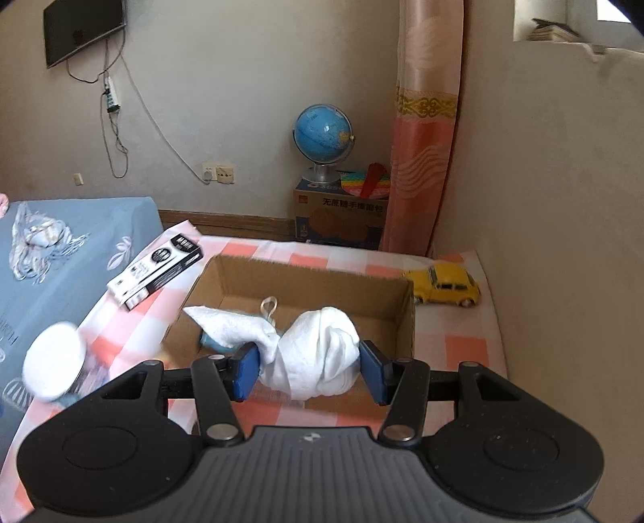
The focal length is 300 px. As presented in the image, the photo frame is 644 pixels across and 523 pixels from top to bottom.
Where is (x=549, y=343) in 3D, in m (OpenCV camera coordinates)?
(0.229, 0.066, 0.219)

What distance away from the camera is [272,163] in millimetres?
1205

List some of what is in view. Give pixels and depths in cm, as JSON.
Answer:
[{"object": "knotted white cloth", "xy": [318, 354], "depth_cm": 13.4}]

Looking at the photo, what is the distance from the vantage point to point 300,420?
262 mm

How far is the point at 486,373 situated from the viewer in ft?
0.276

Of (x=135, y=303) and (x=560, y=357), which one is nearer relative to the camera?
(x=560, y=357)

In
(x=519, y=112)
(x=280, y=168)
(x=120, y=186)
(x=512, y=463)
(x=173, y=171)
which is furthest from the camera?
(x=120, y=186)

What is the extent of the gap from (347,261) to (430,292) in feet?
0.430

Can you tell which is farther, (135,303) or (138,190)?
(138,190)

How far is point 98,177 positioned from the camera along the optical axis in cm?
140.7

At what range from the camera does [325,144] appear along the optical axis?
0.915 metres

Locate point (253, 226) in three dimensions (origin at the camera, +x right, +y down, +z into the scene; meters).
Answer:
(-0.291, -0.236, 1.426)

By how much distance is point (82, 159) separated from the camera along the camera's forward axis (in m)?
1.333

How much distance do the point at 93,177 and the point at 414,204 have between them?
5.903 ft

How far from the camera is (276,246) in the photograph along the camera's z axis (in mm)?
459

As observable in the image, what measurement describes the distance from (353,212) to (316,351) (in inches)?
35.93

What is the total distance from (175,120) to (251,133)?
1.285ft

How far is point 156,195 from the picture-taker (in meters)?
1.446
